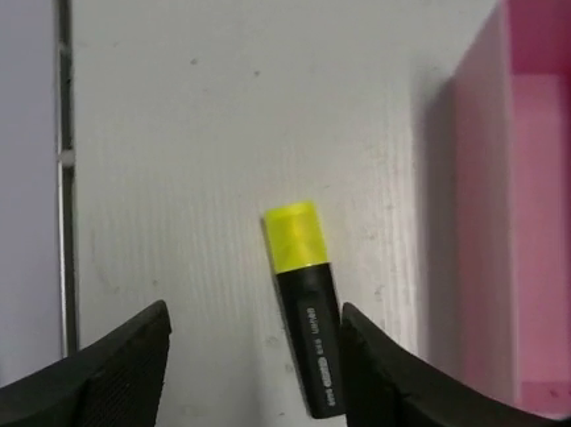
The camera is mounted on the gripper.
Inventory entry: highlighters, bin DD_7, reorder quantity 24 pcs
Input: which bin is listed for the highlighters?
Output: bin DD_7
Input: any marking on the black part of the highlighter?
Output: Yes, there's light-coloured lettering printed along it.
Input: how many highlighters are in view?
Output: just one
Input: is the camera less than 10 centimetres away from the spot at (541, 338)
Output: no
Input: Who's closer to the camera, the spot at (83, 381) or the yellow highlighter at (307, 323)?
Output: the spot at (83, 381)
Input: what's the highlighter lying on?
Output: It's lying on a pale, whitish surface.
